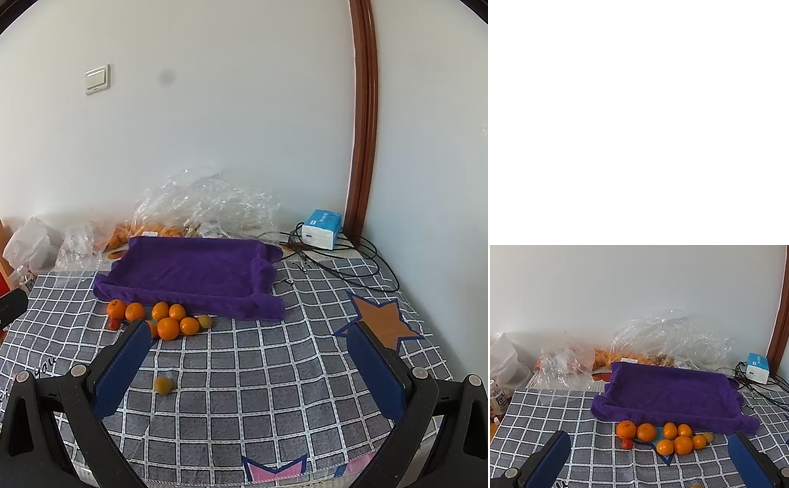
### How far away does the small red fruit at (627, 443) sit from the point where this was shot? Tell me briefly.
The small red fruit at (627, 443) sits about 34.7 centimeters away.

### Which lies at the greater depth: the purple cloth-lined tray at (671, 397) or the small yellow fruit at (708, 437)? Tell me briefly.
the purple cloth-lined tray

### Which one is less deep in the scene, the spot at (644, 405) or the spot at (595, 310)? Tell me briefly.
The spot at (644, 405).

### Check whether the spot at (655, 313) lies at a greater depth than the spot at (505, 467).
Yep

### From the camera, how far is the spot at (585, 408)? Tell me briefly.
Depth: 44.9 centimeters.

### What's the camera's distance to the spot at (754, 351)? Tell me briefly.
72.3 centimeters.

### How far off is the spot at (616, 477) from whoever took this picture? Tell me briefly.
Around 29.5 centimeters.

